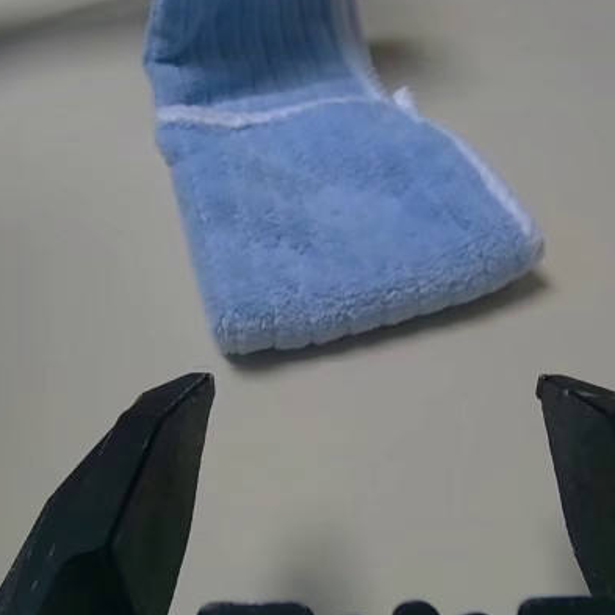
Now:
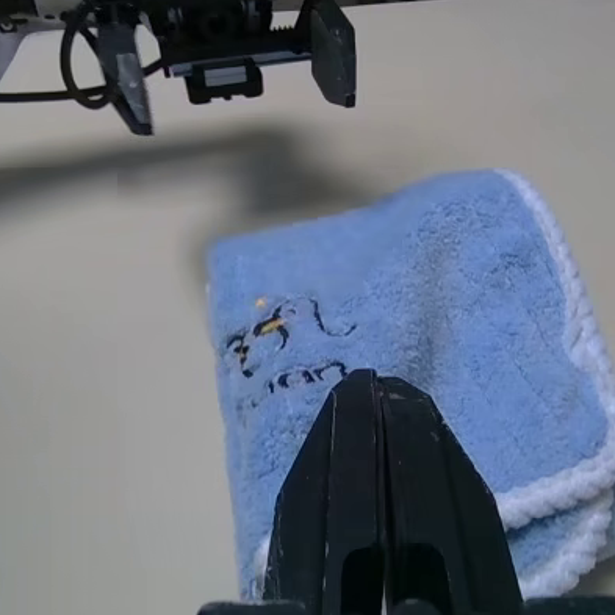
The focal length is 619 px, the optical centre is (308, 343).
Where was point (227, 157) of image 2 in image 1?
hidden
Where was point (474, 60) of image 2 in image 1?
out of view
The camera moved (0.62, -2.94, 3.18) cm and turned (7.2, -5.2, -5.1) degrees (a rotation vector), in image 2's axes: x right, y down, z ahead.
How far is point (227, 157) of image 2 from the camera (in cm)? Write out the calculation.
Same point in image 1: hidden, so can't triangulate
Depth by eye ≈ 38.0 cm
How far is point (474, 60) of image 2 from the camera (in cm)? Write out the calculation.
Same point in image 1: out of view, so can't triangulate
Depth by eye ≈ 47.9 cm
